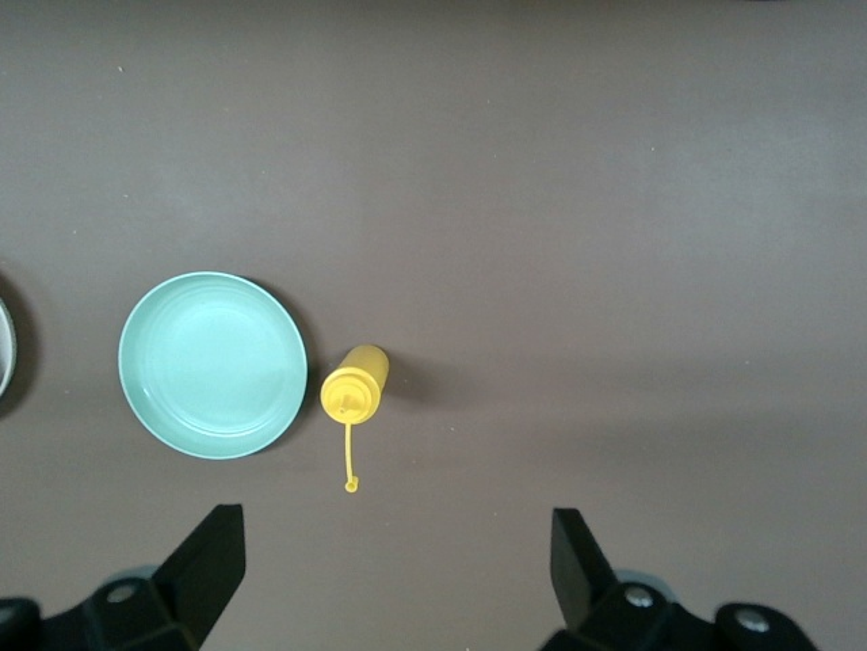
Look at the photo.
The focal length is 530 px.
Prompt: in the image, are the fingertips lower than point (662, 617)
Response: no

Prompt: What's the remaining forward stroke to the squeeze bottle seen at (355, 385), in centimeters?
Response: 24.8

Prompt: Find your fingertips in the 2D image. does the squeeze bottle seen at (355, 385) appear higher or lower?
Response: higher

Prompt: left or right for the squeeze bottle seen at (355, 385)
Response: left

